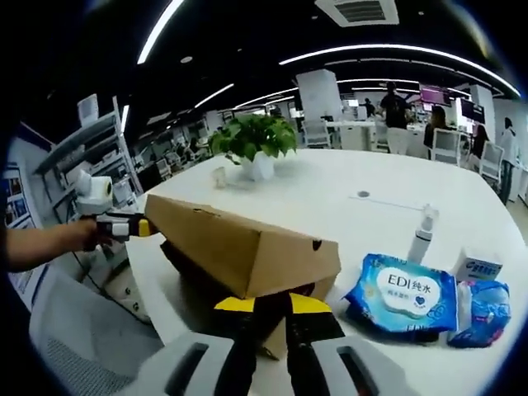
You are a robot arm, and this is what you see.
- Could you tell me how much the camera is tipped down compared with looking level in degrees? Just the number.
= 25
